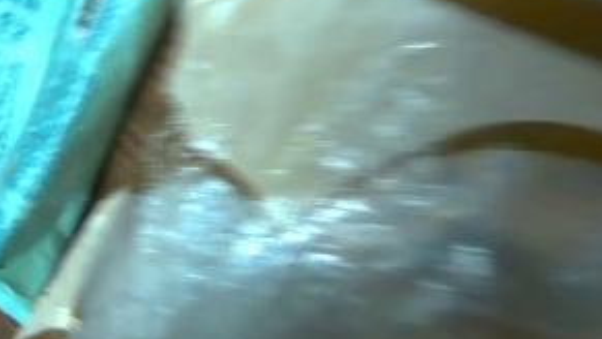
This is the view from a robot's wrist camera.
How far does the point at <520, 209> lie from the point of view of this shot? Roughly 11.6cm.
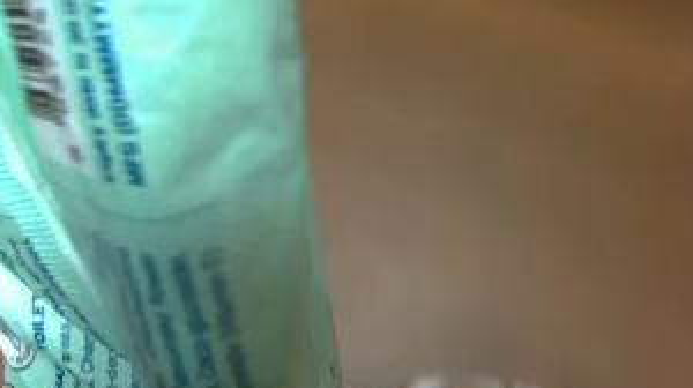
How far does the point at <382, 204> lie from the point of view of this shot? Roughly 50.4cm.
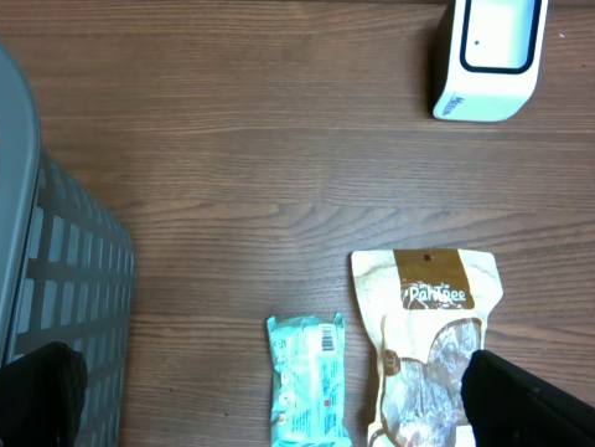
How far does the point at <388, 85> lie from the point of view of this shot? Roughly 47.2cm.
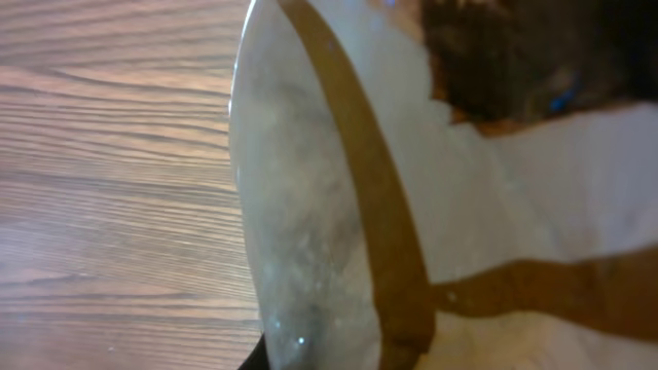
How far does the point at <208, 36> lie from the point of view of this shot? Roughly 17.9cm.
